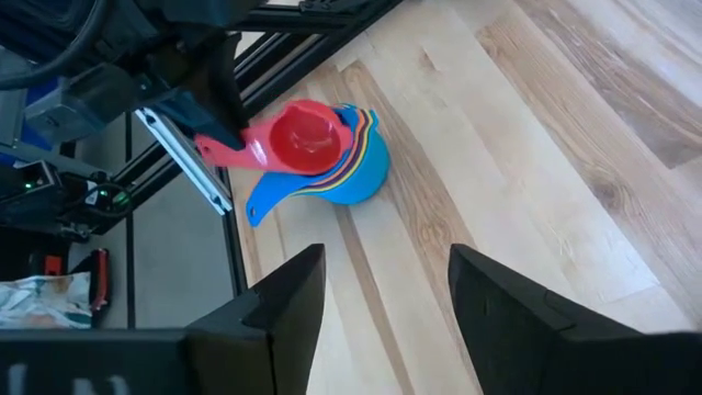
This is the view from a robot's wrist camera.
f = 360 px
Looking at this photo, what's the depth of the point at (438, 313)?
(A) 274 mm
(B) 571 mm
(A) 274 mm
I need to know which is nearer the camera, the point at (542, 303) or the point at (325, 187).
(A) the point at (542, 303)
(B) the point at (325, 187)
(A) the point at (542, 303)
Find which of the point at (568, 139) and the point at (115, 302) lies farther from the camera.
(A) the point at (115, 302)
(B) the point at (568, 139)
(A) the point at (115, 302)
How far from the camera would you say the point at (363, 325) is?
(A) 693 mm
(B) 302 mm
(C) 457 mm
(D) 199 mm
(B) 302 mm
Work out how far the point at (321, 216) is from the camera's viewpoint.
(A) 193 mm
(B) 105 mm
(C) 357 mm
(C) 357 mm
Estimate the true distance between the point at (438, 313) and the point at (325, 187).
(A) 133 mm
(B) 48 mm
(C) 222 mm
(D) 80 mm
(A) 133 mm
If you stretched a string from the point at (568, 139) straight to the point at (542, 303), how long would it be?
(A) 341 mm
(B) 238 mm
(B) 238 mm
